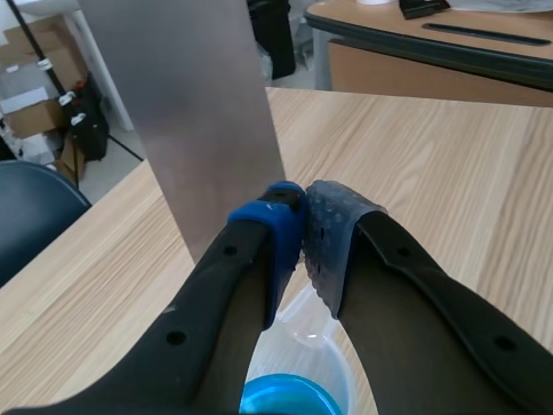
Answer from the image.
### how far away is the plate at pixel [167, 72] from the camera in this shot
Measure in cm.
13.8 centimeters

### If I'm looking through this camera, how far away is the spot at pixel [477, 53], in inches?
22.2 inches

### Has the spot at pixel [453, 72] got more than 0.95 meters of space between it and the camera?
no

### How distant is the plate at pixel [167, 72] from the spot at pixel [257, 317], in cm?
8.3 centimeters

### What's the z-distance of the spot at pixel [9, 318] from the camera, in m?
0.397 meters

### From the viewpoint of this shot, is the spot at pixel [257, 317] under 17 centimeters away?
yes

